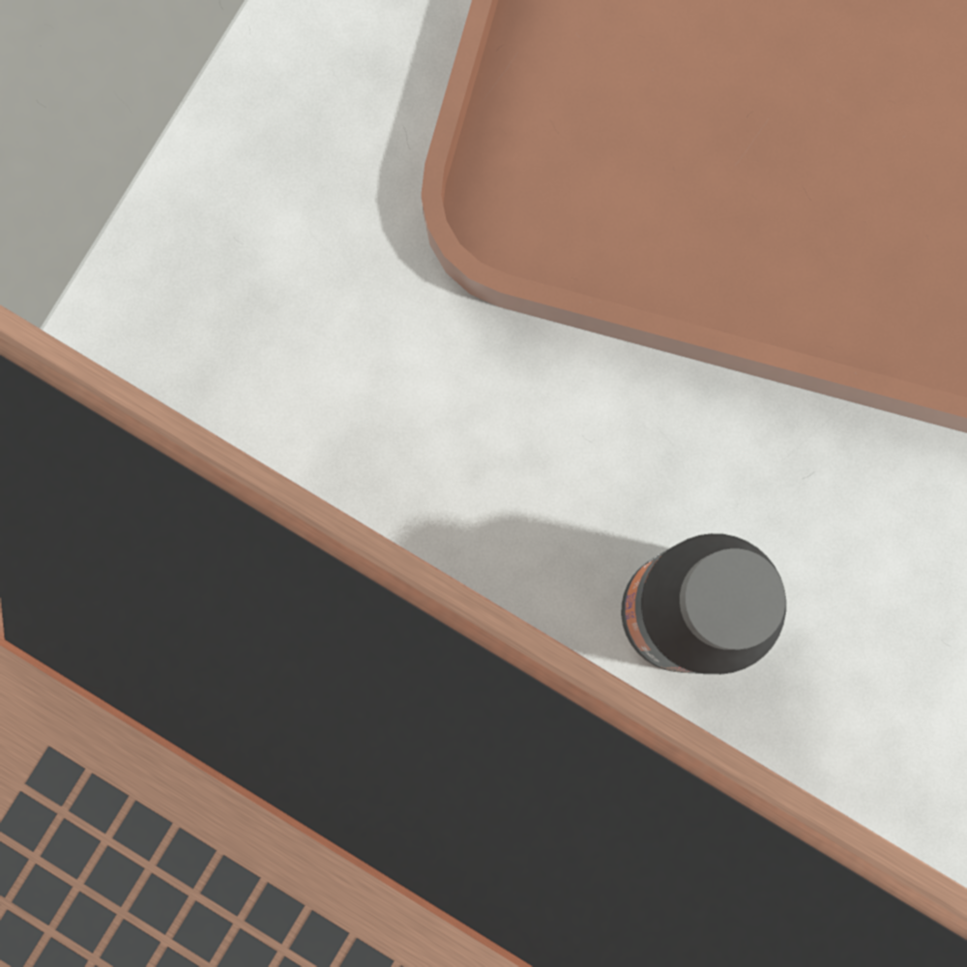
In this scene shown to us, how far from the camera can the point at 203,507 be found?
0.39 m

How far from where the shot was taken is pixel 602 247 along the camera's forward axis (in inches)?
23.02

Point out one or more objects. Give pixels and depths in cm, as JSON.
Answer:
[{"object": "bottle", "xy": [705, 606], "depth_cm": 44.9}]

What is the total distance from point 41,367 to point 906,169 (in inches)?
14.16

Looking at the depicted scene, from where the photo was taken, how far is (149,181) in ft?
1.94

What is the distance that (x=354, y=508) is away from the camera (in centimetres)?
57.6

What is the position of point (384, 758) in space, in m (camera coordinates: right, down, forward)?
(-0.030, 0.084, 0.459)

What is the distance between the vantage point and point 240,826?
0.55 m

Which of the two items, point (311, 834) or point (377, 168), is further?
point (377, 168)

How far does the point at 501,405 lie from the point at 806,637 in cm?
14.6

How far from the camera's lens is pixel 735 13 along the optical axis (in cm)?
59.6

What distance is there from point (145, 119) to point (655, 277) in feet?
2.68

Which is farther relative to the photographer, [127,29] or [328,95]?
[127,29]

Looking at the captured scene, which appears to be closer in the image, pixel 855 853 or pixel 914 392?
pixel 855 853

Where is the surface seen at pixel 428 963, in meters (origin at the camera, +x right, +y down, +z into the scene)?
(-0.020, 0.174, 0.544)

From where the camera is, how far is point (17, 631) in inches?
21.08

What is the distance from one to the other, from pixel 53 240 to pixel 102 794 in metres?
0.82

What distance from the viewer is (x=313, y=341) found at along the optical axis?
0.58 meters
